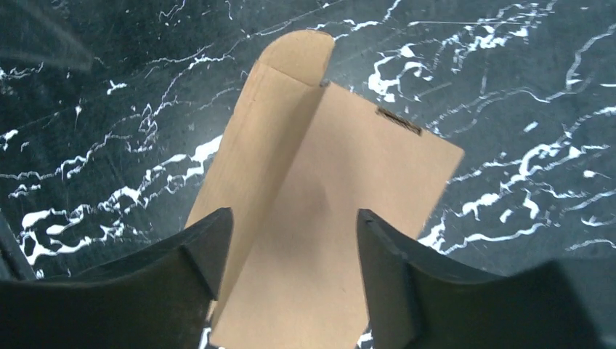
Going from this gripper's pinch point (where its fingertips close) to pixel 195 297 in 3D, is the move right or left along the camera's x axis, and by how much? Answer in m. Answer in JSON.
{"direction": "left", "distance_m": 0.027}

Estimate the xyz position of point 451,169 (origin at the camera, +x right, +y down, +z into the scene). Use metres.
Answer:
(0.085, -0.005, 0.187)

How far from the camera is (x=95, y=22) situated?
0.741 feet

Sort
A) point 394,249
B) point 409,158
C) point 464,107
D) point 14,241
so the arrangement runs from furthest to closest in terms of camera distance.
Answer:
point 14,241 → point 464,107 → point 409,158 → point 394,249

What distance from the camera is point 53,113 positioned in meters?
0.237

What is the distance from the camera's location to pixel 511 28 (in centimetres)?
22.1

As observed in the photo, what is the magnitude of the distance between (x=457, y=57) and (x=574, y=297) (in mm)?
231

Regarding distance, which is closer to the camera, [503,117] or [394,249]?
[394,249]

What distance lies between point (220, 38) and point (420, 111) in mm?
155

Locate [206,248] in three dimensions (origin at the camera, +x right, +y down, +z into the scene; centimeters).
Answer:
(-3.5, 2.4, 10.7)

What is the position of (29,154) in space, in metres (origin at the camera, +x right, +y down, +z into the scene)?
(-0.218, -0.018, 0.243)

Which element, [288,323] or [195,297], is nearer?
[195,297]

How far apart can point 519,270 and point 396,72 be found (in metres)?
0.186

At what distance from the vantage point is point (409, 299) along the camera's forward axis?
7.0 cm

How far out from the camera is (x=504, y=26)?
0.221m

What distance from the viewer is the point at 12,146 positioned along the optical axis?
24.2 cm

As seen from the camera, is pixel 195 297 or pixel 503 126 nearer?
pixel 195 297

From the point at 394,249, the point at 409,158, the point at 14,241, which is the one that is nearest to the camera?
the point at 394,249

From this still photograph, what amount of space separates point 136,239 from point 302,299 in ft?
0.488

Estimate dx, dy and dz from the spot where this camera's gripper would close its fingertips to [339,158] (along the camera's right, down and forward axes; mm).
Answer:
(25, -28, 31)

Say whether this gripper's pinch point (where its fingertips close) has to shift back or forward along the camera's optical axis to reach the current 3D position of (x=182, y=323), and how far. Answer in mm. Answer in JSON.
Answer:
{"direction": "back", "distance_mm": 64}

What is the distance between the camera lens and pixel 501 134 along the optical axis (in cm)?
23.3

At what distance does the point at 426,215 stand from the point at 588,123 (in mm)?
155

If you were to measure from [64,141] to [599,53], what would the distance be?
0.402m

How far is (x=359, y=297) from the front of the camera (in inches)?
7.88

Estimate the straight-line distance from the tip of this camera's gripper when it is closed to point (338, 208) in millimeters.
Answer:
45

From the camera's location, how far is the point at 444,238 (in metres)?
0.248
